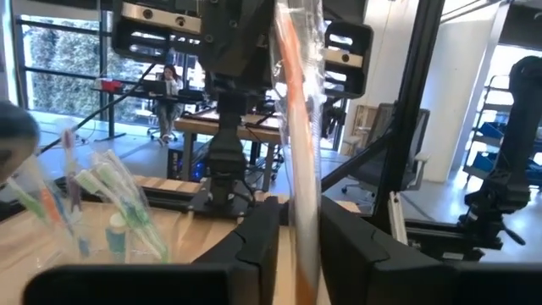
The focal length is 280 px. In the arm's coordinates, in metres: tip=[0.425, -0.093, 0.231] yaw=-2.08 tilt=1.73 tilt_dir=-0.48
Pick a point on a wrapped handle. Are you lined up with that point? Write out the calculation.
Wrapped handle: pixel (302, 169)
Going straight down, the gripper lands at: (298, 203)
Gap right in the image ~ -0.002 m
Gap up in the image ~ -0.010 m (as if seen from straight overhead; perspective puts the point's pixel above the landing spot)
Image right, in the arm's axes = (cos(yaw), sin(yaw)) = (cos(-2.08), sin(-2.08)) = (-0.487, -0.873)
Image up, in the arm's axes = (-sin(yaw), cos(yaw)) = (0.873, -0.487)
Move = gap right * image right + gap up * image up = -0.002 * (-0.487, -0.873) + (-0.010) * (0.873, -0.487) = (-0.008, 0.007) m
Target = tip + move = (0.425, -0.093) + (-0.008, 0.007) = (0.417, -0.086) m
Length of the move = sqrt((-0.008)**2 + 0.007**2) = 0.011 m
Lined up (within 0.02 m)? 0.011 < 0.02, so yes
